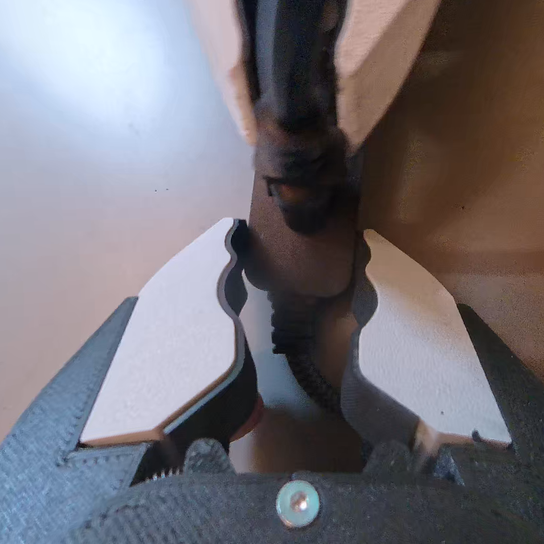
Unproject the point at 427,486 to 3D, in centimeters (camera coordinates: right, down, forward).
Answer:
(2.3, 3.1, 5.2)

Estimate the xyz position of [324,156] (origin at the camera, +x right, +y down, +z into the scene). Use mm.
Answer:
(13, -28, 85)

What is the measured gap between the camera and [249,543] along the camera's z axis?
1.89 inches

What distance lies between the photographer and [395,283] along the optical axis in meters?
0.096

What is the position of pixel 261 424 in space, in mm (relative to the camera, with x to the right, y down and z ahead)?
(-3, 59, 145)

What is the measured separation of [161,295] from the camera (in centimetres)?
9.7

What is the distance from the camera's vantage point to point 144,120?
177 millimetres

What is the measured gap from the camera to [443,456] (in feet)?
0.198

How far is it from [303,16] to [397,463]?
75 mm

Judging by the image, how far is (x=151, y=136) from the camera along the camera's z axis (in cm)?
17.5

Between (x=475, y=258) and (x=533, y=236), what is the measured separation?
0.080 ft

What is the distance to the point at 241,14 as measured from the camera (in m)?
0.080

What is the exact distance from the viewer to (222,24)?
0.081 meters

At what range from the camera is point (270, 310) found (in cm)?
15.1
